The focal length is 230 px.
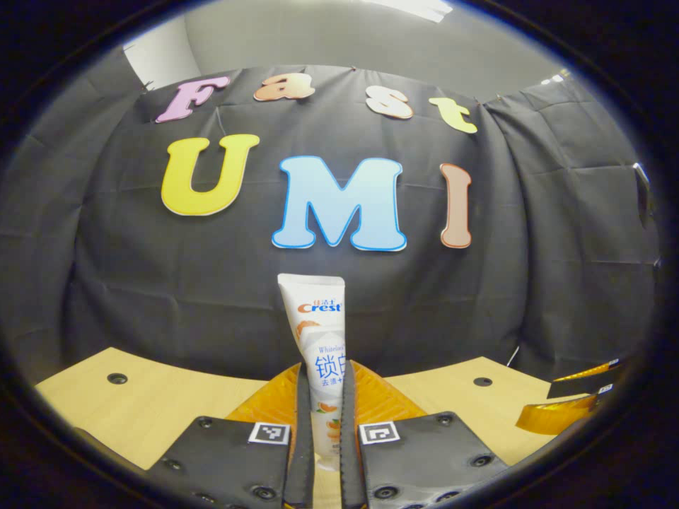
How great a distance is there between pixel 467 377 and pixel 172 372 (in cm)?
82.7

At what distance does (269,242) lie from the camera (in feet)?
2.165

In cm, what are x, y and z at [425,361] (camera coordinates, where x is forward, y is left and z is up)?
(70.2, -32.2, -44.1)

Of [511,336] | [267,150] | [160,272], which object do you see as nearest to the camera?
[160,272]

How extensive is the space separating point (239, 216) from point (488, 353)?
1164 millimetres

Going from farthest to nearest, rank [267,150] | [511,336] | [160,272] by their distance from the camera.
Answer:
[511,336] > [267,150] > [160,272]

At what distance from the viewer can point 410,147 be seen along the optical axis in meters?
0.769

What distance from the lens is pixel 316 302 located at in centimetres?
11.9

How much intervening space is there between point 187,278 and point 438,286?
83.4cm

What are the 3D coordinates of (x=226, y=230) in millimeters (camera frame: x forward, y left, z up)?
(637, 348, 88)

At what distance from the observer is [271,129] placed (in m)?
0.690

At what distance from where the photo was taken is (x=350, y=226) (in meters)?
0.709

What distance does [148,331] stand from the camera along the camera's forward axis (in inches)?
21.18

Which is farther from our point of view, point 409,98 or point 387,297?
point 409,98

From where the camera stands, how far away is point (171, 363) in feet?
1.777

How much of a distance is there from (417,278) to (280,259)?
17.62 inches

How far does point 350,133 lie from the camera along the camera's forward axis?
0.738 meters

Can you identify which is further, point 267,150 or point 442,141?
point 442,141

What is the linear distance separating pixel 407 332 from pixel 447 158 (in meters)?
0.788

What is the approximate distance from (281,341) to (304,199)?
0.507 metres

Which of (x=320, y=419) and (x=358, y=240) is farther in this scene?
(x=358, y=240)

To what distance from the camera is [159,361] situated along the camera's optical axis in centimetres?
53.0

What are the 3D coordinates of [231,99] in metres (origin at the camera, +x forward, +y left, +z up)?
(0.676, 0.451, 0.778)
